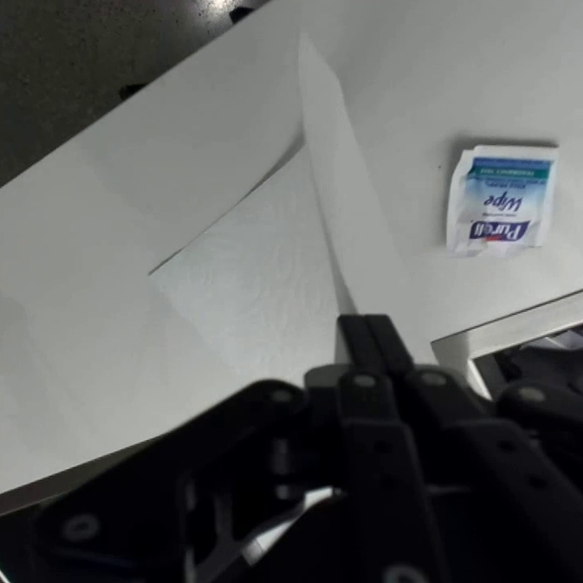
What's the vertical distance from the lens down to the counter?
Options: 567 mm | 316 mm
316 mm
